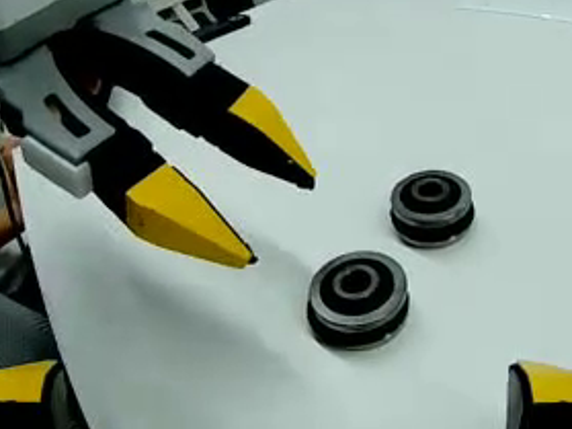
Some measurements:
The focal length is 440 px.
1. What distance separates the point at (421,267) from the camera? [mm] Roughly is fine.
Its depth is about 197 millimeters.
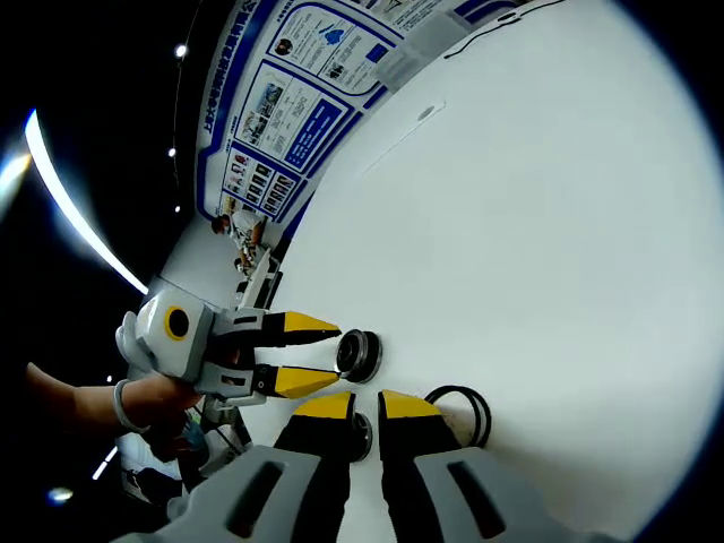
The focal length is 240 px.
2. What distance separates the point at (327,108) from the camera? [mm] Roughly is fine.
Its depth is about 1817 millimeters.
